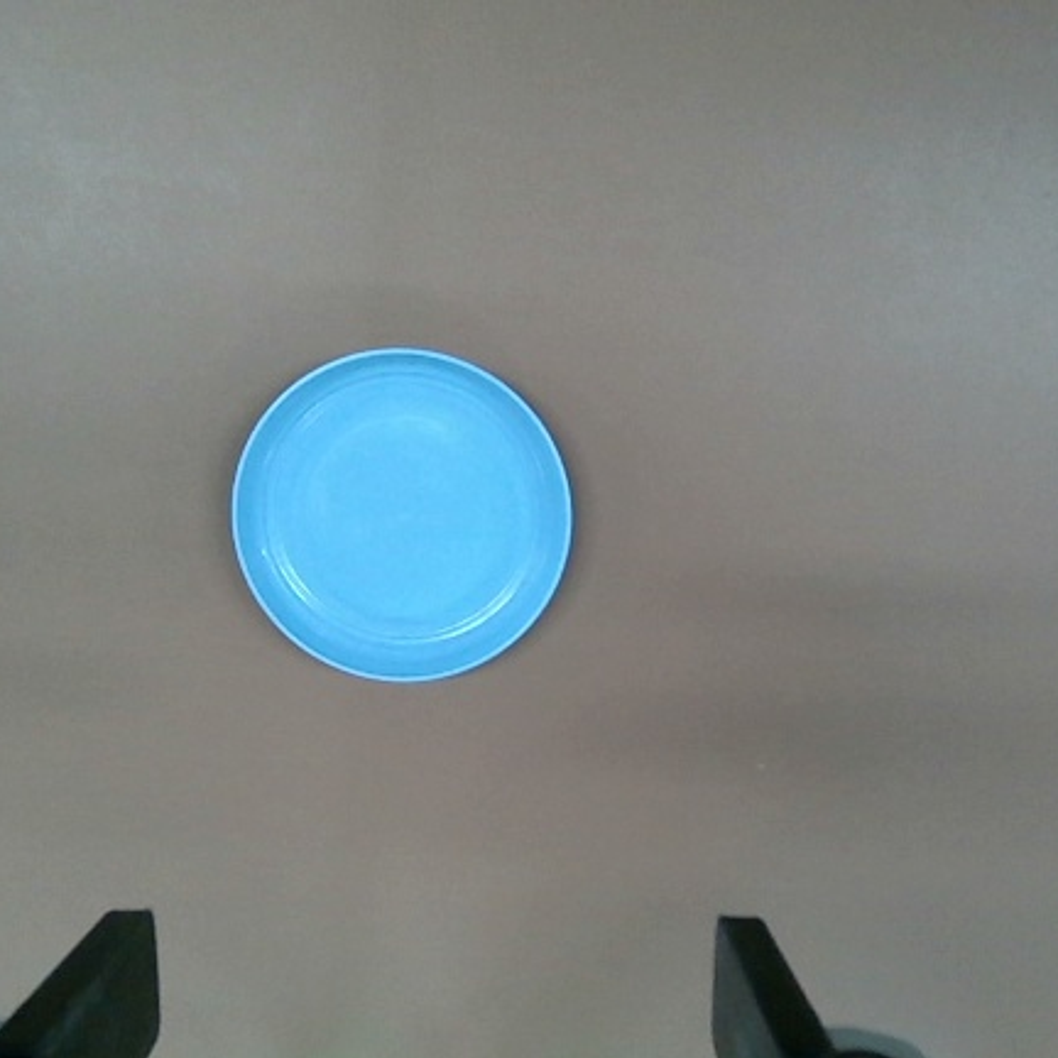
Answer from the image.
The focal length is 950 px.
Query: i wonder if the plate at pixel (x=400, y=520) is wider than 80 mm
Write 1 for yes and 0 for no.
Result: 1
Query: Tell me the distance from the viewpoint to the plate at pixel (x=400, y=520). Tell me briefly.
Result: Around 576 mm.
